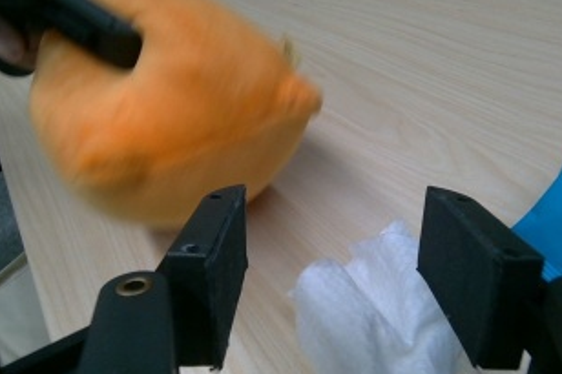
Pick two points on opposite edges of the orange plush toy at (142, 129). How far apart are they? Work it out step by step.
Physical size: about 10.5 cm
Endpoints: (92, 201), (228, 10)
Apparent size = sqrt((228 - 92)^2 + (201 - 10)^2) = 234 px
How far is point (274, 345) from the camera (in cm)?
18.1
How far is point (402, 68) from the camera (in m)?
0.33
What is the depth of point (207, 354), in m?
0.07
